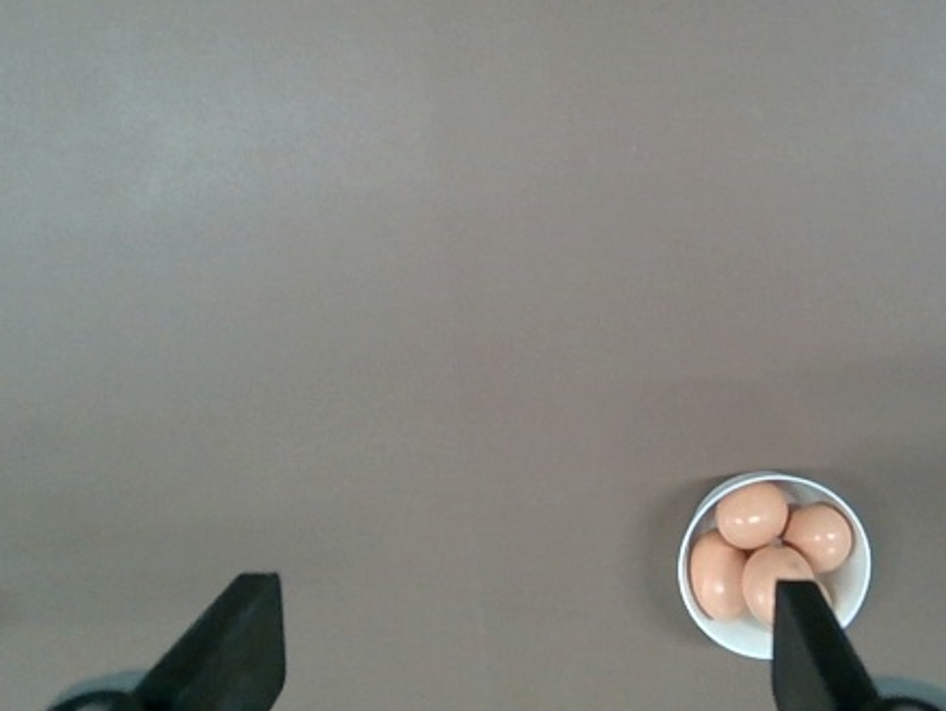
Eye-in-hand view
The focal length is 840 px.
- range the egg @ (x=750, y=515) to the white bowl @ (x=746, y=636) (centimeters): 8.0
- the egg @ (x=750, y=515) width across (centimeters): 4.4
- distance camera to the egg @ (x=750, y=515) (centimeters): 50.4
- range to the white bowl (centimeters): 51.7
